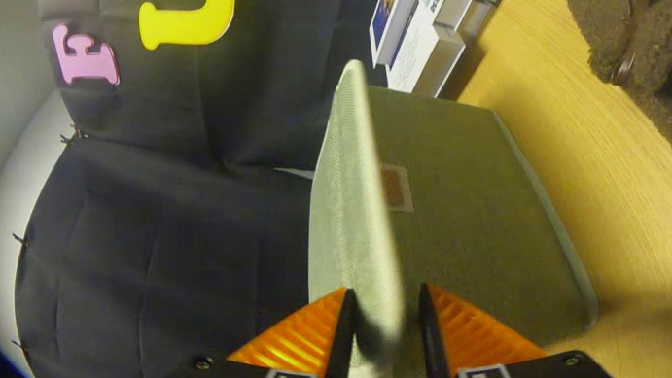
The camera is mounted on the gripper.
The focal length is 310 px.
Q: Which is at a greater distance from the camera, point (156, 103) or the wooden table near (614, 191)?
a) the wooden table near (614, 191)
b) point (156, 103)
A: b
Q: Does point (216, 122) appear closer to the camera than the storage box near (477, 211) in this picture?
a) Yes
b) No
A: b
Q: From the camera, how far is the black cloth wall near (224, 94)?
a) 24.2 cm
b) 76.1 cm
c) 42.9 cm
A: b
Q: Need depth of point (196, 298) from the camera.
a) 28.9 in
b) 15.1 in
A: a
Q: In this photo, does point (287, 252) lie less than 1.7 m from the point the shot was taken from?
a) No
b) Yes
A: b
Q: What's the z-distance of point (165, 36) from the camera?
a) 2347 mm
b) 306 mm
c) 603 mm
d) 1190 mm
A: c
